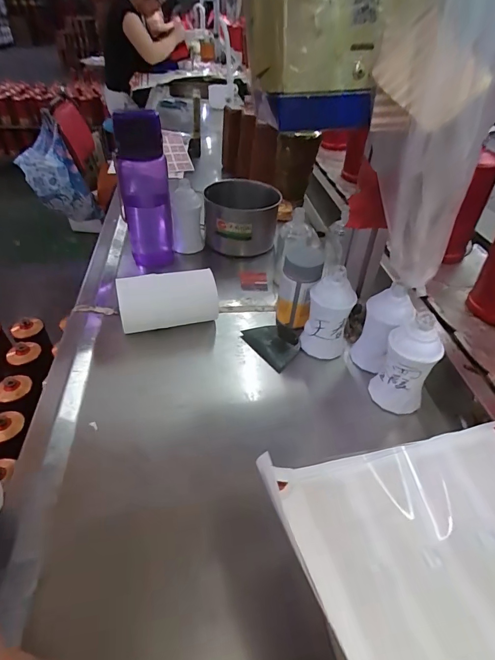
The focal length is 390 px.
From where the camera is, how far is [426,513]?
0.980ft

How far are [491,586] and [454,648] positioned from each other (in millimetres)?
53

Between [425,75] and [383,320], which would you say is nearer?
[425,75]

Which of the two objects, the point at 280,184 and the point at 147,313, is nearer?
the point at 147,313

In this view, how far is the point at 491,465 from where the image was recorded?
32.3 centimetres

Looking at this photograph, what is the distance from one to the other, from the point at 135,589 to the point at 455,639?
229 millimetres

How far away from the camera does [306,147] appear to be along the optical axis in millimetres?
799

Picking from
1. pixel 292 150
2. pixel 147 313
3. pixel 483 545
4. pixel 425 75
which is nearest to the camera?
pixel 483 545

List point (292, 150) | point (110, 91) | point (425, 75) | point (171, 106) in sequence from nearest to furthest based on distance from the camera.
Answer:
point (425, 75) < point (292, 150) < point (171, 106) < point (110, 91)

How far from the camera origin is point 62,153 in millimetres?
1192

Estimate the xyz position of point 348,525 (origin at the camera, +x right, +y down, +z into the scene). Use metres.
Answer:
(0.073, 0.141, 0.279)

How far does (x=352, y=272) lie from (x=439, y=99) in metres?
0.243

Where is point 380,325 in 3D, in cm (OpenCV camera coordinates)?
(15.9, -0.6, 46.0)

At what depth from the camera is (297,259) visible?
1.589ft

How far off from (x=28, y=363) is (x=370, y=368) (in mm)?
948

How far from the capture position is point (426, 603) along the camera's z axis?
0.257 metres

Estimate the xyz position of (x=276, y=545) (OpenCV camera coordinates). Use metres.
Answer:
(0.024, 0.178, 0.318)

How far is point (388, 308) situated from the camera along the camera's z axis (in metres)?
0.449

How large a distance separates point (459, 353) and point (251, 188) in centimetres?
47.5

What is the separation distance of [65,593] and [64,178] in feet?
3.905

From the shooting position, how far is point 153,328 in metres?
0.528

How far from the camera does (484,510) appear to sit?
0.300 meters

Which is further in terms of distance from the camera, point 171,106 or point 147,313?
point 171,106
